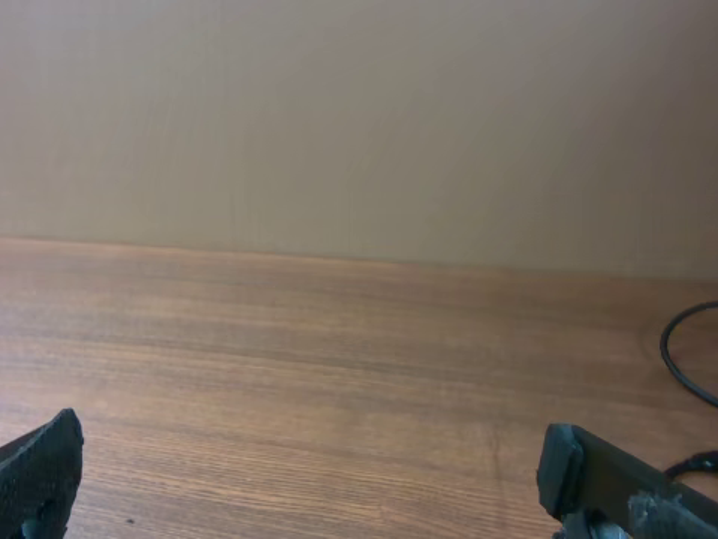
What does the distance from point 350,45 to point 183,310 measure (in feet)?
1.131

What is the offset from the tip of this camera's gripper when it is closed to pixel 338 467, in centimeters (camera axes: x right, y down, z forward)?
(-0.6, 9.9, 23.1)

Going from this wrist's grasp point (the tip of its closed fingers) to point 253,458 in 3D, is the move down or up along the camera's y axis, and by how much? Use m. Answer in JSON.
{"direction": "down", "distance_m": 0.095}

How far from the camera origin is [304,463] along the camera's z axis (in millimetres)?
328

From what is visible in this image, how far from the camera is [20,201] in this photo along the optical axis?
2.114ft

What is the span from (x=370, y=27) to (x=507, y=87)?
16.6 cm

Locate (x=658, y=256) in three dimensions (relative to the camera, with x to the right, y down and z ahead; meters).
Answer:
(0.365, -0.016, 0.621)

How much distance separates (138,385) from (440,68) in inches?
17.66

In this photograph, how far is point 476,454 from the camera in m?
0.345

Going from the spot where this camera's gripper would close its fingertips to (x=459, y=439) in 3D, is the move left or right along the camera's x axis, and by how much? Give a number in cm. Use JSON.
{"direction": "right", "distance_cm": 8.0}

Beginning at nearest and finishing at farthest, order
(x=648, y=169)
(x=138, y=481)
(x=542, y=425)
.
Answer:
(x=138, y=481), (x=542, y=425), (x=648, y=169)

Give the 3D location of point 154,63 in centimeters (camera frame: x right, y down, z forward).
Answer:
(-24.5, -24.7, 55.9)

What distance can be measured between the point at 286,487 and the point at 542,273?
43.6 centimetres

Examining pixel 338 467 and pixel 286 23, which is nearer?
pixel 338 467

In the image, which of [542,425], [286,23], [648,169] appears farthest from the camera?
[648,169]

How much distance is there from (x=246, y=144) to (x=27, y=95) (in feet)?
0.958

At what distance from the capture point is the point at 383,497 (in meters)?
0.307

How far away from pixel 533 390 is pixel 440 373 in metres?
0.075

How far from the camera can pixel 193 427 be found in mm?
351

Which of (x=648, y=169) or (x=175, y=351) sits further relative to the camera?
(x=648, y=169)

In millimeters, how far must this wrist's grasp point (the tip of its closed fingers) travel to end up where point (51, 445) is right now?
48

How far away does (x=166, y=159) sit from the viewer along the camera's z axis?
606 mm

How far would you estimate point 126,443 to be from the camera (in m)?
0.332

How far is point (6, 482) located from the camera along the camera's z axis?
0.068 m

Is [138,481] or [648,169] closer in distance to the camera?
[138,481]

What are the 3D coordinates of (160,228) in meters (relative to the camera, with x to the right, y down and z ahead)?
(-0.273, -0.057, 0.647)

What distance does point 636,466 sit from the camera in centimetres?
7.8
